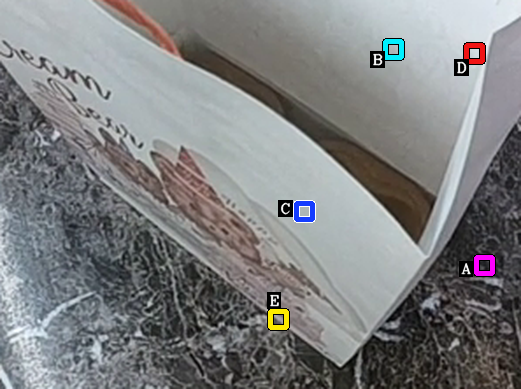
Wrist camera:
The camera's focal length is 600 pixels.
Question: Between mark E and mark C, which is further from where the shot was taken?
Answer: mark E

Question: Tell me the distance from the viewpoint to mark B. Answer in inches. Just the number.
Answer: 10.0

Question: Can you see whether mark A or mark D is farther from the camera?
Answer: mark A

